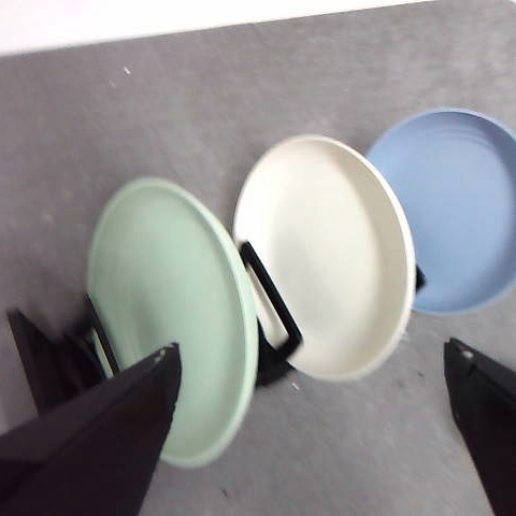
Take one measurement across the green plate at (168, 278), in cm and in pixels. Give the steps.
True size ≈ 19.7 cm
Edge pixels: (125, 186), (233, 436)
Size in the image = √((233 - 125)² + (436 - 186)²) = 272 px
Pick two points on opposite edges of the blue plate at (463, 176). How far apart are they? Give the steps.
True size ≈ 18.8 cm
Edge pixels: (437, 111), (495, 299)
Size in the image = √((495 - 437)² + (299 - 111)²) = 197 px
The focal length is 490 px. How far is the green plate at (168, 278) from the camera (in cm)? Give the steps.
Depth = focal length × true size / size in the image = 490 × 19.7 / 272 = 35.5 cm
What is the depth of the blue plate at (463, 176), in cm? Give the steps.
Depth = focal length × true size / size in the image = 490 × 18.8 / 197 = 46.8 cm
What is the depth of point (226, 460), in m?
0.41
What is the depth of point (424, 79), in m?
0.74
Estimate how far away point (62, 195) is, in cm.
50.0
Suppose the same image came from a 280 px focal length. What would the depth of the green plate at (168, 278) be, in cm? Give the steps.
Depth = focal length × true size / size in the image = 280 × 19.7 / 272 = 20.3 cm
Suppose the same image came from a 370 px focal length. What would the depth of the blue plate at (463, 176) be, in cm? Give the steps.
Depth = focal length × true size / size in the image = 370 × 18.8 / 197 = 35.3 cm
